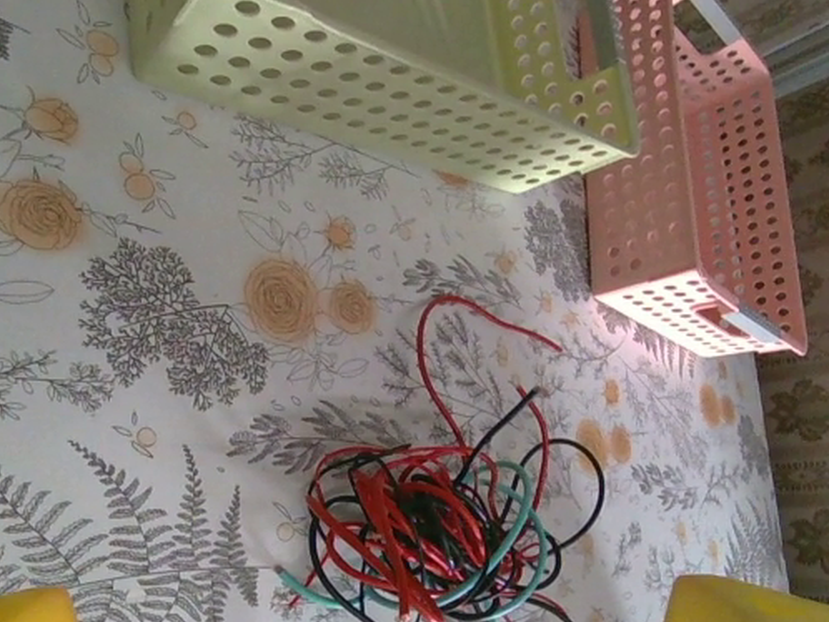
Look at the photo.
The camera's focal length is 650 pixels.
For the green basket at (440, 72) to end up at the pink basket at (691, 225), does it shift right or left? Right.
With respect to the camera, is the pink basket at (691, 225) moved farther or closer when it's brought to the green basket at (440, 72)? Closer.
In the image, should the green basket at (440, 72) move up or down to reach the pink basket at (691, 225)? Down.
